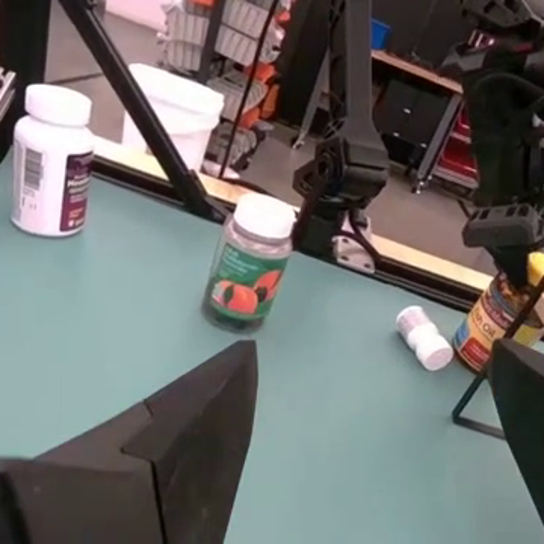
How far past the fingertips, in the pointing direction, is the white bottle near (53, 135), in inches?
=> 13.5 in
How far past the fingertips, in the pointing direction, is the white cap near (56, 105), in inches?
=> 13.7 in
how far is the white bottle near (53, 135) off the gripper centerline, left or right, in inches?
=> left 9.7 in
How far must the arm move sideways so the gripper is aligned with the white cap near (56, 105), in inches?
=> left 9.5 in
